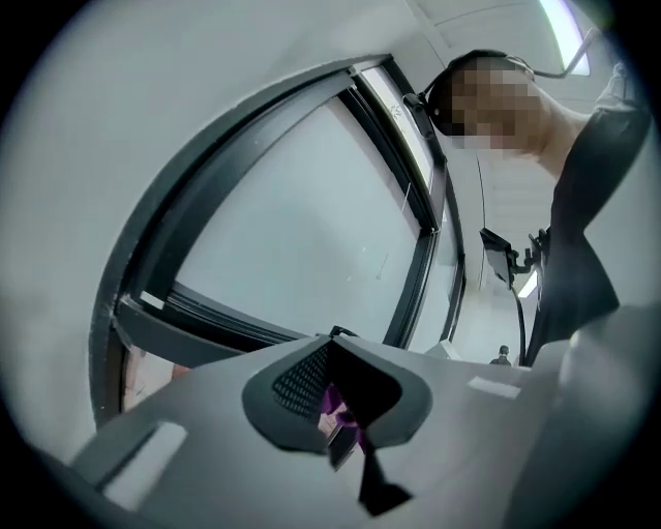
Query: is the camera less than 0.8 m away from pixel (373, 184)
Result: yes
Query: How far from pixel (458, 181) is pixel (210, 296) in m? A rough figure will do.
Result: Approximately 2.09 m.
Query: If I'm looking through this camera, how far away is pixel (458, 181) in m? A rough figure will do.
Result: 1.25 m from the camera.
Query: Is pixel (358, 350) less than 0.06 m out from the lens?
Result: no
Query: nearer the camera? pixel (237, 168) or pixel (243, 217)
Result: Pixel (237, 168) is the nearer one.
Query: Distance of pixel (449, 200) from the lens in m? A rough figure will do.
Result: 1.45 m.
Query: Find the distance between pixel (210, 296) and the camera. (in m) A rough figure will do.
Result: I'd estimate 0.27 m.
